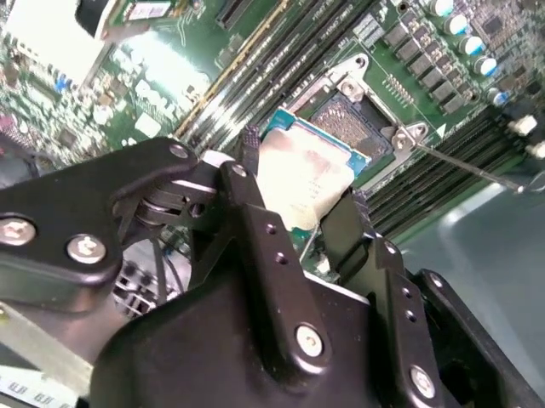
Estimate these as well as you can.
<question>What is the depth value of the cpu at 300,174? Measure in inches. Tell me briefly.</question>
<answer>Its depth is about 5.7 inches.</answer>
<question>Tell me the distance between the cpu at 300,174 and the surface at 364,162. Measure in inches. Tell me briefly.</question>
<answer>About 1.1 inches.</answer>
<question>How far away from the viewer does the surface at 398,121 sit? Measure in inches. Tell me briefly.</question>
<answer>Roughly 7.8 inches from the viewpoint.</answer>
<question>Estimate the distance from the camera to the surface at 493,293. Measure in inches. Tell me briefly.</question>
<answer>It's 6.9 inches away.</answer>
<question>Which sits closer to the camera, the surface at 364,162 or the surface at 131,176, in this frame? Tell me briefly.</question>
<answer>The nearer one is the surface at 131,176.</answer>
<question>What's the range from the camera to the surface at 235,240? Measure in inches. Tell me briefly.</question>
<answer>Looks like 3.4 inches.</answer>
